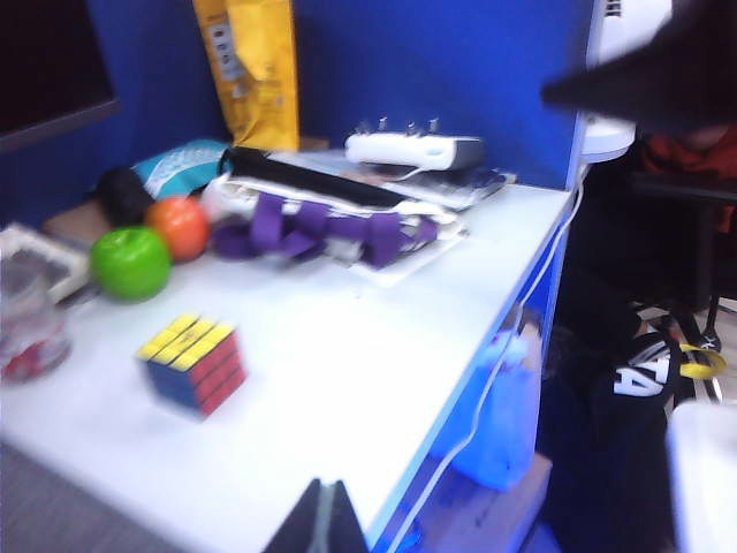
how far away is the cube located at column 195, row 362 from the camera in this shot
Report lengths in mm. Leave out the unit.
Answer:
408
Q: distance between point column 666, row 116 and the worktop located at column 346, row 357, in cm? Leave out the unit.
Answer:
33.1
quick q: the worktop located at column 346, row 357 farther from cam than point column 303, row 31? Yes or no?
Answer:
no
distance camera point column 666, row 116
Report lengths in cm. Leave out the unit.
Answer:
24.3
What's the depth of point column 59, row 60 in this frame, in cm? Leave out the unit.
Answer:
54.8
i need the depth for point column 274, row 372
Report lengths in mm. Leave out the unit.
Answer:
476
